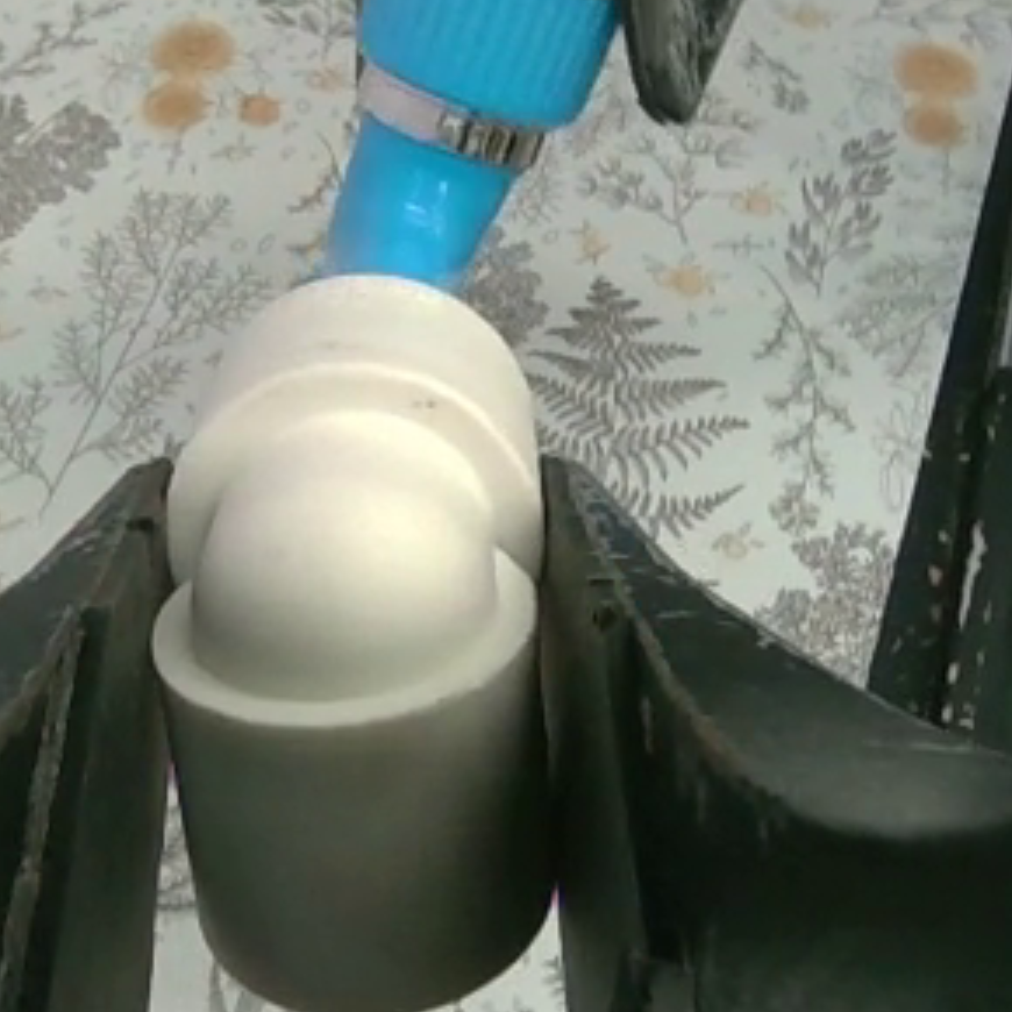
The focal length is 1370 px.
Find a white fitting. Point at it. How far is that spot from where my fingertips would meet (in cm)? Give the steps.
Where the fingertips would meet: pixel (365, 505), depth ≈ 14.9 cm
White fitting: pixel (343, 633), depth ≈ 10.7 cm
Forward = object depth - fingertip depth = 10.7 - 14.9 = -4.2 cm
Right of the fingertips ≈ -0.1 cm
Down from the fingertips ≈ 0.5 cm
Straight-line distance = √(forward² + right² + down²) = √((-4.2)² + (-0.1)² + 0.5²) = 4.2 cm
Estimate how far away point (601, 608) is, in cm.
11.3
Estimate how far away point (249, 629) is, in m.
0.109
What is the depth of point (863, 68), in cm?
65.4
